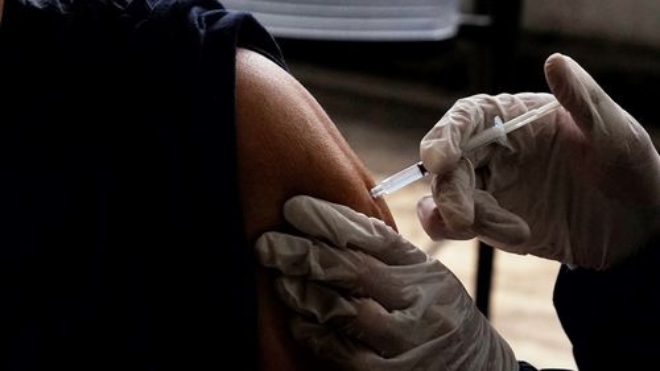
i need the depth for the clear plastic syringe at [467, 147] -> 87.0 centimetres
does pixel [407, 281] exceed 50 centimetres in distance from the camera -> yes
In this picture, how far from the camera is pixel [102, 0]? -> 84.6 centimetres
